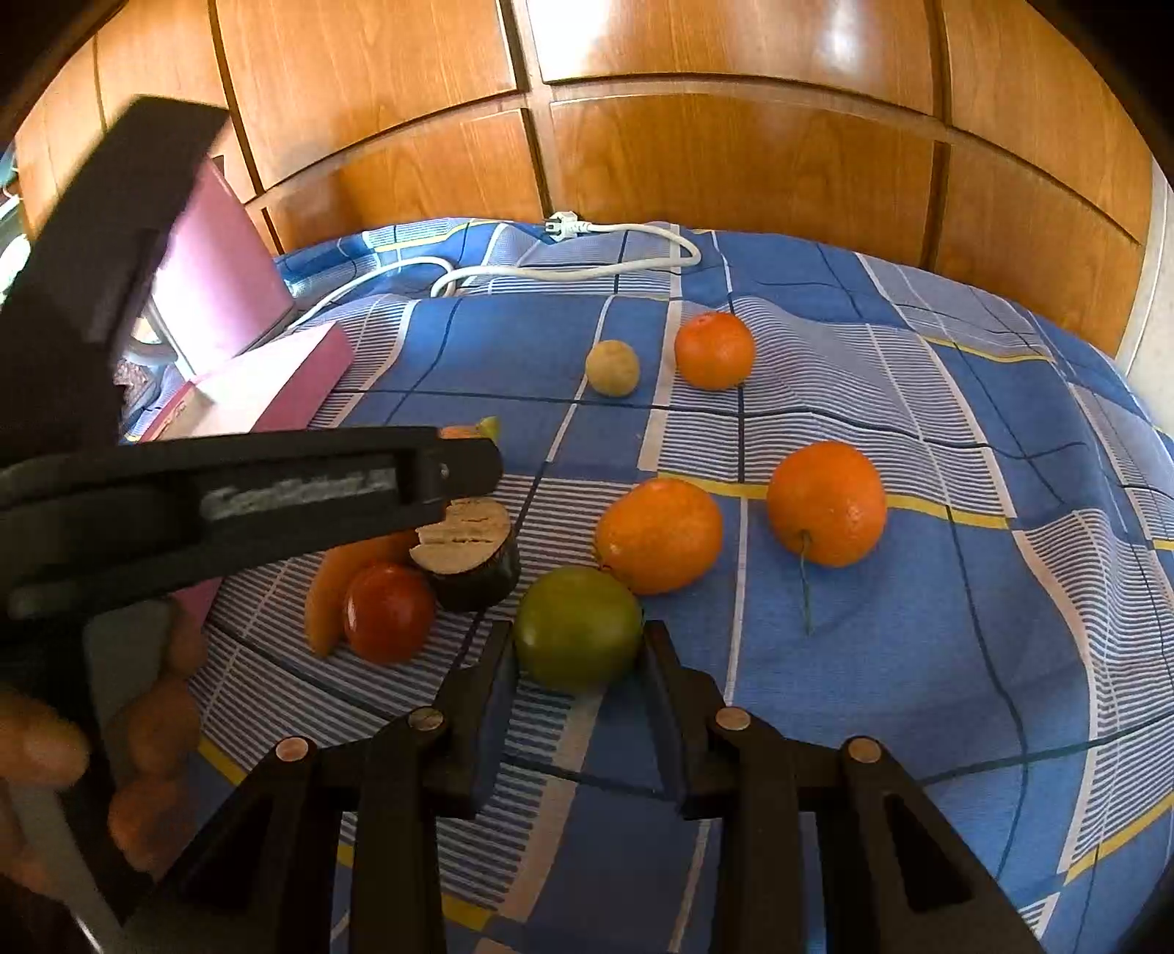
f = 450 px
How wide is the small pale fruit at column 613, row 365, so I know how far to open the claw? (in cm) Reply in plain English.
To fit around the small pale fruit at column 613, row 365, the fingers should spread 2.5 cm.

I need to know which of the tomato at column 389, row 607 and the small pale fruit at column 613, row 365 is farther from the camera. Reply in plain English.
Depth comparison of the tomato at column 389, row 607 and the small pale fruit at column 613, row 365: the farther is the small pale fruit.

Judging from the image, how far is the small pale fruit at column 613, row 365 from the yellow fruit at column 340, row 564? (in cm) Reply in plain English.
A string stretched from the small pale fruit at column 613, row 365 to the yellow fruit at column 340, row 564 would measure 14.2 cm.

